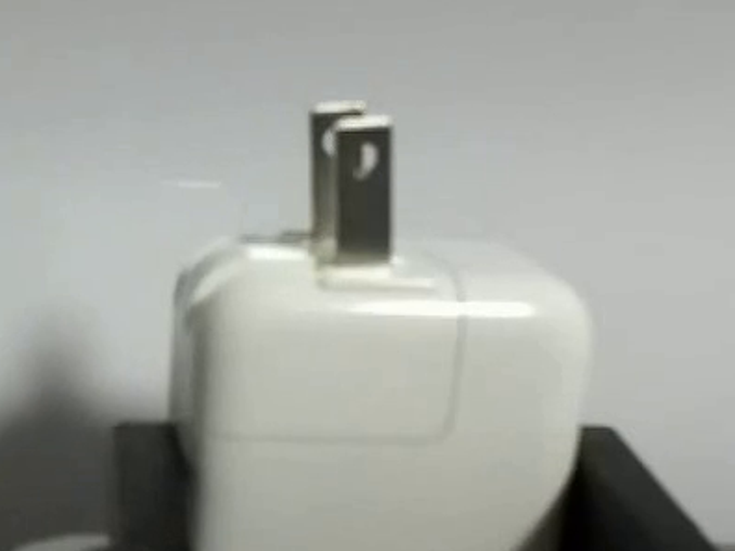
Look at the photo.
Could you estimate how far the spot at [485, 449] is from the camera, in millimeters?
Looks like 154 millimeters.
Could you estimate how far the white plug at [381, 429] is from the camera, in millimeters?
Looks like 150 millimeters.
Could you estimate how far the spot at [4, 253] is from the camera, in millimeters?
Looks like 229 millimeters.
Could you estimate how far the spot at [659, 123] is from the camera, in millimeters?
Looks like 269 millimeters.
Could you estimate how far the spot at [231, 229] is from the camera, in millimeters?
Looks like 241 millimeters.
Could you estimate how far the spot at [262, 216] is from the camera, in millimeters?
Looks like 243 millimeters.
